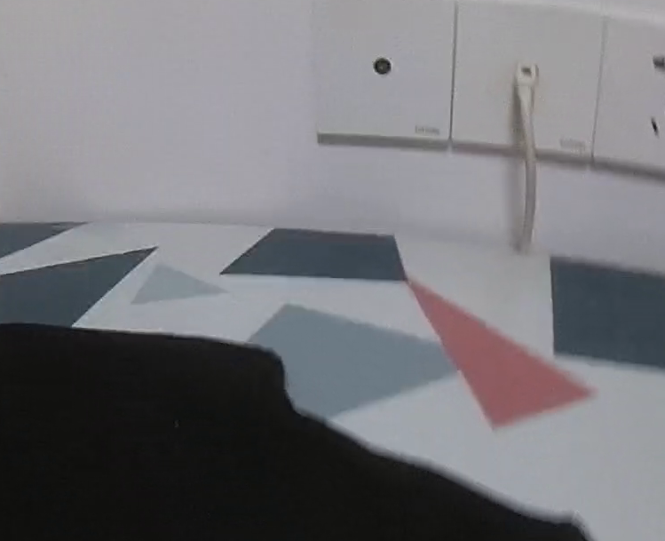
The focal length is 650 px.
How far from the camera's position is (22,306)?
13.03 inches

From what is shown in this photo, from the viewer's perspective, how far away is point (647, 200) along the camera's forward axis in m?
0.34

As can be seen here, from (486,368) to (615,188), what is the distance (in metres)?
0.15

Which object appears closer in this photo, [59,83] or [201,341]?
[201,341]

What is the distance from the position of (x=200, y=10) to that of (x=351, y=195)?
0.15 metres

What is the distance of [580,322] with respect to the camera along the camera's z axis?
0.29 m

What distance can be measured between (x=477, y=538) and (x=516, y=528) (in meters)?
0.01

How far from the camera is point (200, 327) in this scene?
29.5cm

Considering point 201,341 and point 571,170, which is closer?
point 201,341

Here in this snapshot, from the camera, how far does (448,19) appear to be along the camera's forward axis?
33.7 centimetres

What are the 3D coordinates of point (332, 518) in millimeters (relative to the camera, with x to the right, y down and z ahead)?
(-1, 66, 170)

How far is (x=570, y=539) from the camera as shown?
16.1 centimetres

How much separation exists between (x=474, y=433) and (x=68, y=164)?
356 millimetres

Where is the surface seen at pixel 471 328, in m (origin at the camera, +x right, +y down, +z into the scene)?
(0.060, 0.025, 0.285)

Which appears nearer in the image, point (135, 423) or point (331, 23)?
point (135, 423)

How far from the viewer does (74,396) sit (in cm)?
23.3

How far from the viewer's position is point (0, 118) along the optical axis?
0.45m
